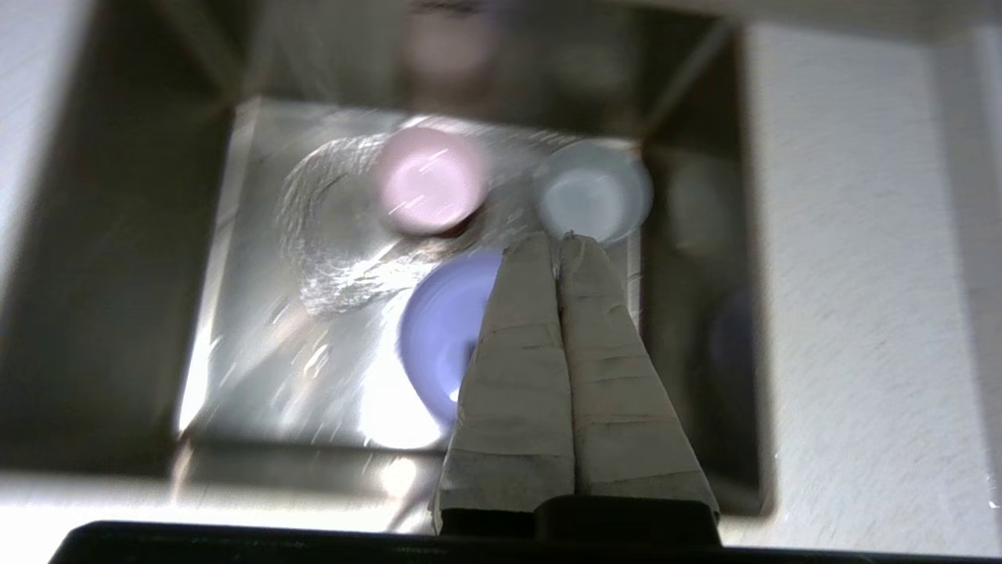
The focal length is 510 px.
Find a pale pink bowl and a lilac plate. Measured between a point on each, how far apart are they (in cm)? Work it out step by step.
Pale pink bowl: pixel (426, 171), depth ≈ 57.1 cm
Lilac plate: pixel (443, 314), depth ≈ 54.7 cm
Difference across the image ≈ 16.3 cm
Depth difference = 57.1 − 54.7 = 2.4 cm
Straight-line distance = √(difference across the image² + depth difference²) = √(16.3² + 2.4²) = 16.5 cm
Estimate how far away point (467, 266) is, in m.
0.555
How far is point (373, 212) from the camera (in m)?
0.589
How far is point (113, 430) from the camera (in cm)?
41.4
